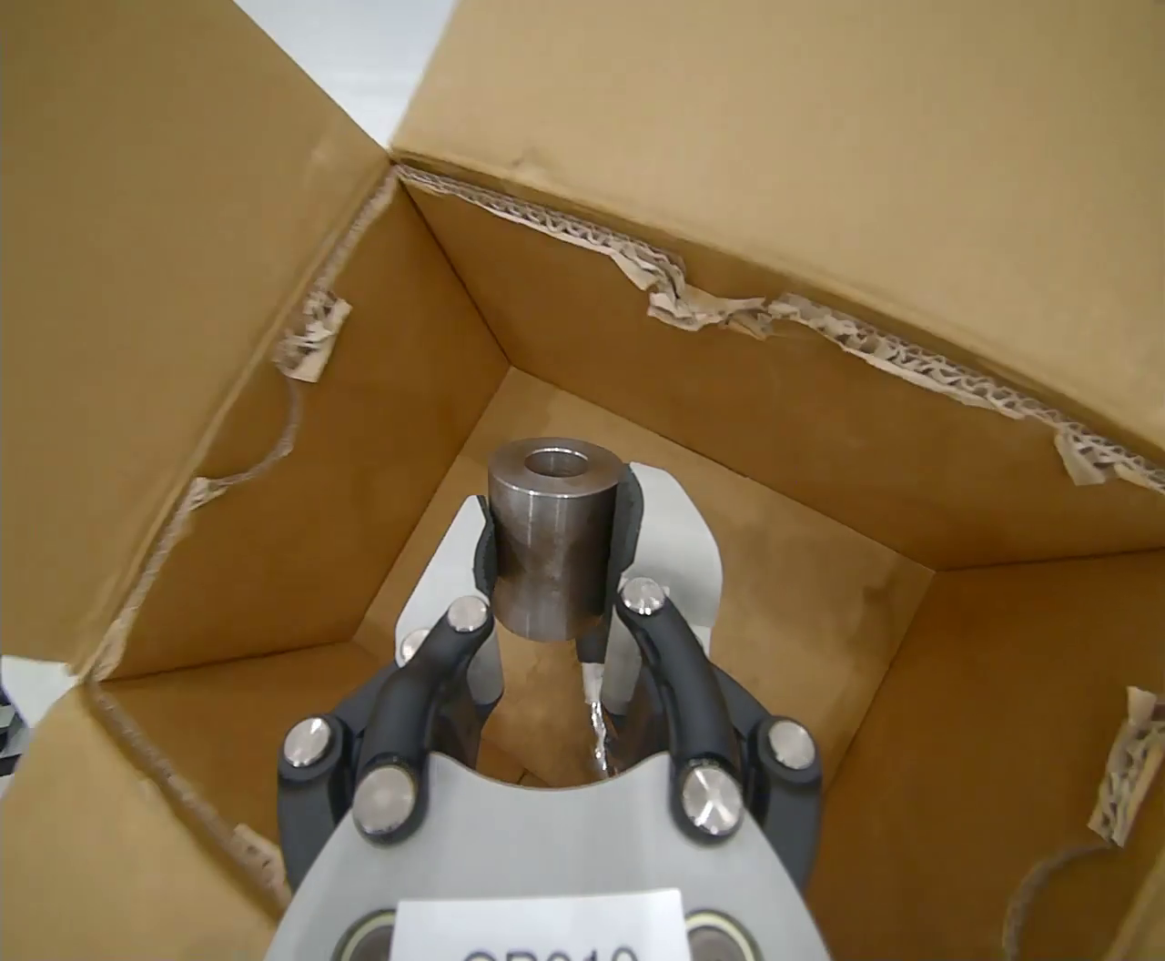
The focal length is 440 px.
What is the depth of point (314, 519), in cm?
22.3
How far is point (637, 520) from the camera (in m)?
0.101
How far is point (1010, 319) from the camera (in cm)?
11.4
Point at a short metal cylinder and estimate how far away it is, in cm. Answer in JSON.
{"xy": [552, 489], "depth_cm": 11.3}
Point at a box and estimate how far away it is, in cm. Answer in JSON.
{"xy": [835, 265], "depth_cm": 12.8}
